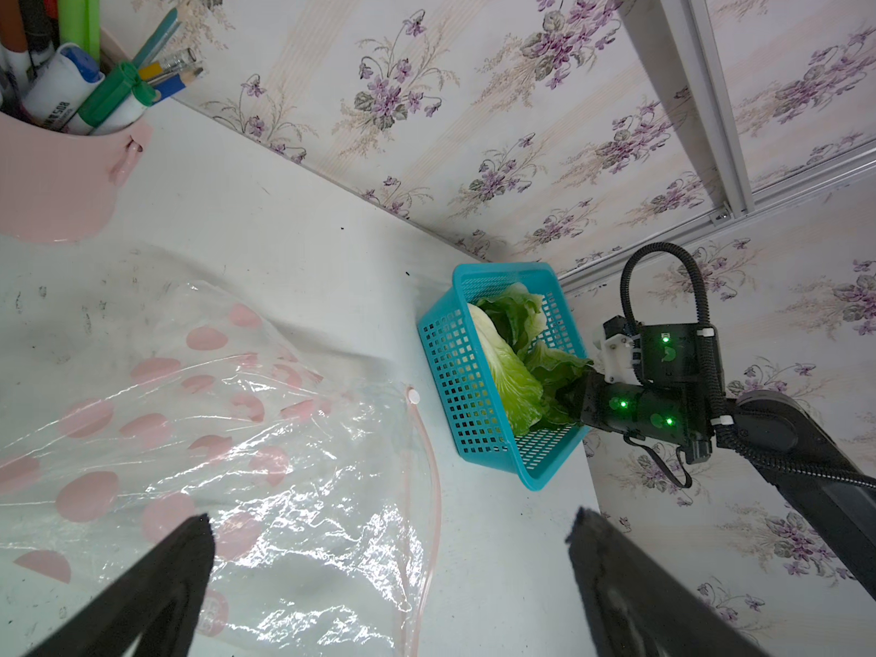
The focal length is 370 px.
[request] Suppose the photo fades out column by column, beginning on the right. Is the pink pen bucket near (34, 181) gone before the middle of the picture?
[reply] No.
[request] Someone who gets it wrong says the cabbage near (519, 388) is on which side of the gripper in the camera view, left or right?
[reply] Left.
